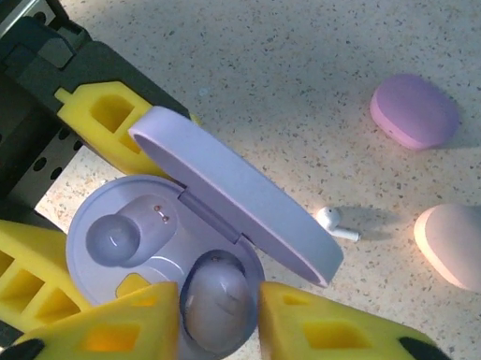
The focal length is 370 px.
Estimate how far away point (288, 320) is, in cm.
6.9
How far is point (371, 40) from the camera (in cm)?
29.4
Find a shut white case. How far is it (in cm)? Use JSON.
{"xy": [464, 245], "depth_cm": 22.8}
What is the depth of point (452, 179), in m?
0.262
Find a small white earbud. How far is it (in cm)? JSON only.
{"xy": [336, 223], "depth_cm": 25.8}
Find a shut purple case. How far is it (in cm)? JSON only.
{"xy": [415, 110], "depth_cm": 25.1}
